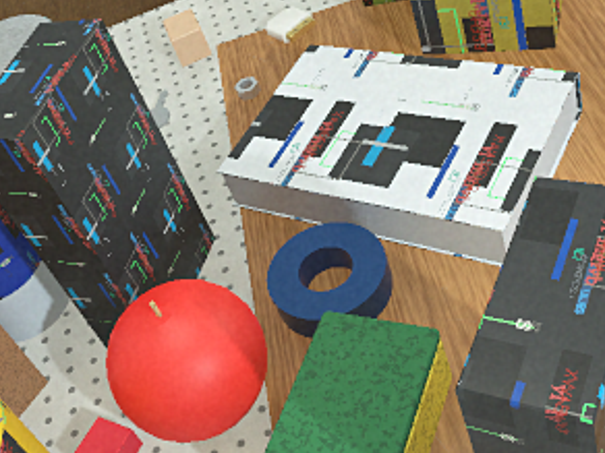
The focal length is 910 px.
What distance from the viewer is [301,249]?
0.53 meters

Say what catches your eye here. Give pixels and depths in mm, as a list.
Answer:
- block [187, 38]: 710 mm

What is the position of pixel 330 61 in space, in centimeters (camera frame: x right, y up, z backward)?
(1.9, 11.4, -62.3)

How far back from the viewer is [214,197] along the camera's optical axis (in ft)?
2.01

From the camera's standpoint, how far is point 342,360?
44.7cm

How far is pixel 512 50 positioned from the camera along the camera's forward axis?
627mm

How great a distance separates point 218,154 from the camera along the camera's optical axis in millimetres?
642

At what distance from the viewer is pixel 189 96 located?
698 millimetres

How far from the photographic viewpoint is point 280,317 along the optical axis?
52.8 cm

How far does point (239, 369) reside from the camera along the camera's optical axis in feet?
1.47

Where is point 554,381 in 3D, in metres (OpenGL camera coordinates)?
(0.072, -0.044, -0.267)
